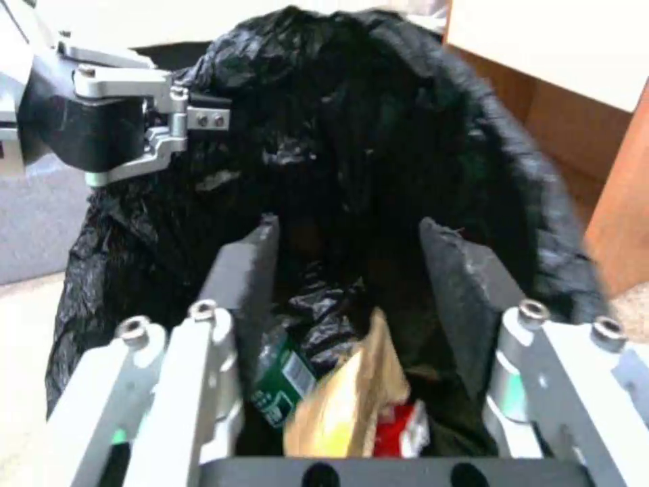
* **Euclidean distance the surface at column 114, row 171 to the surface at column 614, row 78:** 0.551 metres.
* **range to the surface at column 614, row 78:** 0.414 metres.
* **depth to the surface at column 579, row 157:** 0.775 metres.
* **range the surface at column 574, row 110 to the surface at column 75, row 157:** 0.954 metres.
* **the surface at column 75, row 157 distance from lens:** 0.165 metres.
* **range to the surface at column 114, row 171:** 0.177 metres.
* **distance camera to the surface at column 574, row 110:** 0.767 metres.
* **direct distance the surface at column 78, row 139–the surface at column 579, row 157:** 0.956 metres.
